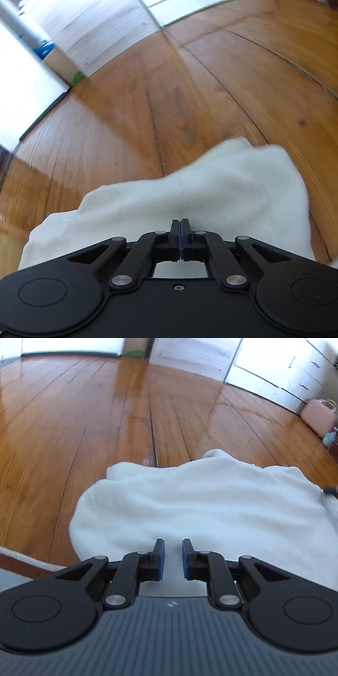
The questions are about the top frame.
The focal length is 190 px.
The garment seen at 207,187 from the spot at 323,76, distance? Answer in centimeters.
about 27 cm
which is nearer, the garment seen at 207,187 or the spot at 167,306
the spot at 167,306
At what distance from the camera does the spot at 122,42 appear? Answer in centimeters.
about 80 cm
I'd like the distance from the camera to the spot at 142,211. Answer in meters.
about 0.18 m
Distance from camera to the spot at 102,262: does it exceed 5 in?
no
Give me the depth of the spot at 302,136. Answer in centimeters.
about 18 cm
